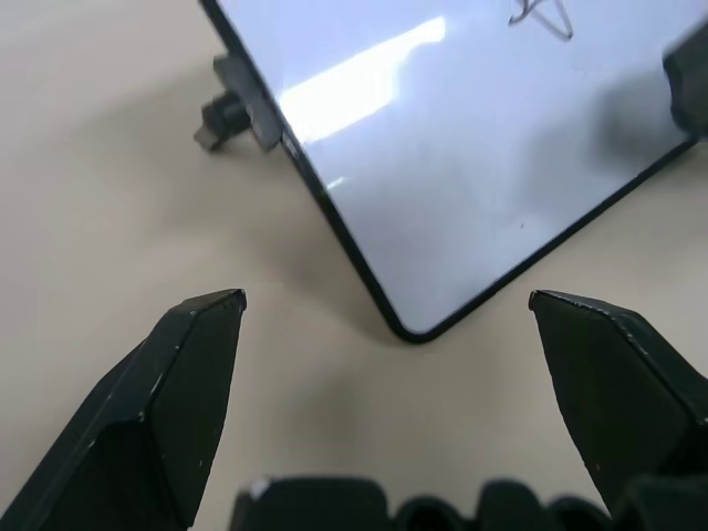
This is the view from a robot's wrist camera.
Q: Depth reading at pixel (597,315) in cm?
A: 7.9 cm
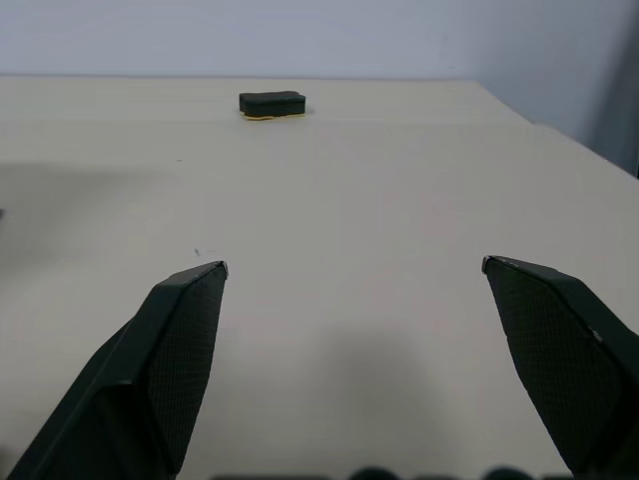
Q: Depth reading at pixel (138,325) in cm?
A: 6.7 cm
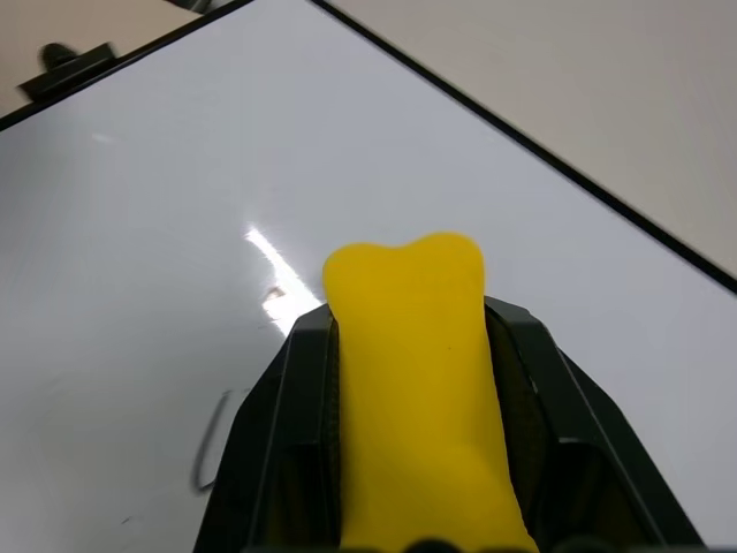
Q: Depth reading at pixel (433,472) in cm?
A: 7.3 cm
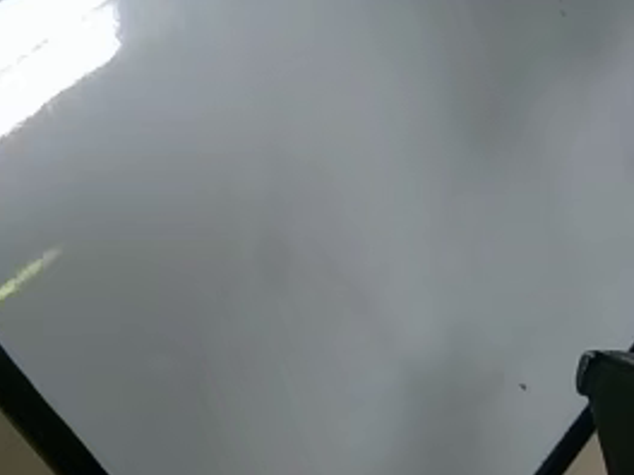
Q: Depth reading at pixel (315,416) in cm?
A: 13.7 cm
